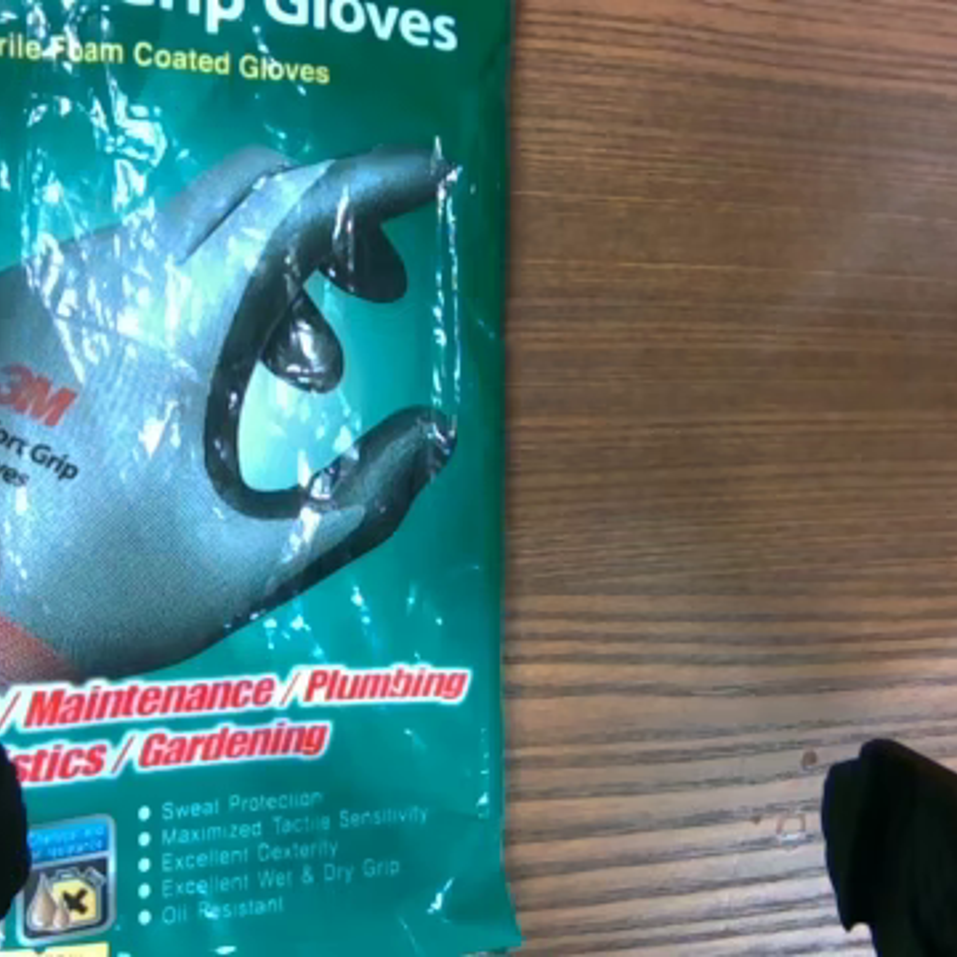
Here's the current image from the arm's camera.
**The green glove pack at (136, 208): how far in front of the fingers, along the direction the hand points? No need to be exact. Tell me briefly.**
Something like 9 centimeters.

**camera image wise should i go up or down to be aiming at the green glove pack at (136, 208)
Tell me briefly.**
Go up.

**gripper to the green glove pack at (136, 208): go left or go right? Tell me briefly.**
Should be left.

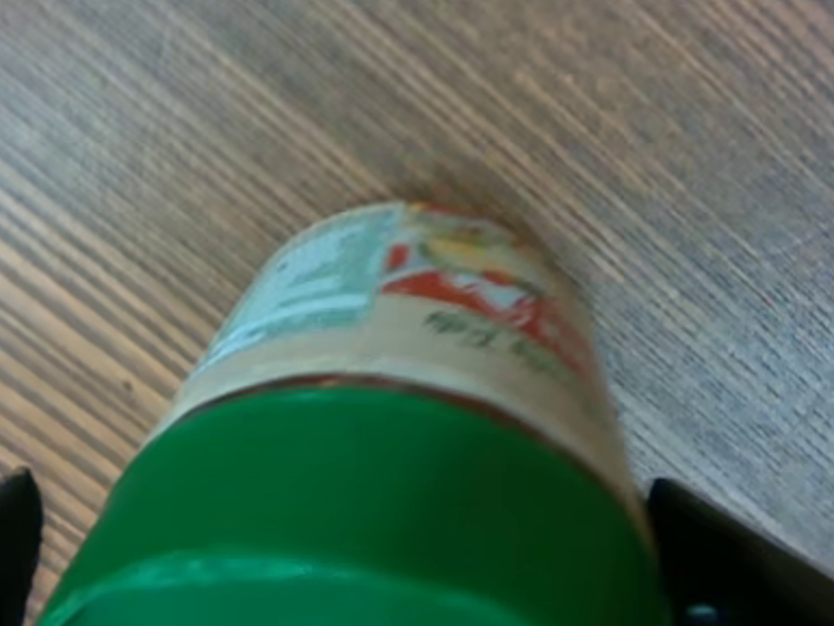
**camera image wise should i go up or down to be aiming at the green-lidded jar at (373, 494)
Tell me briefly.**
Go up.

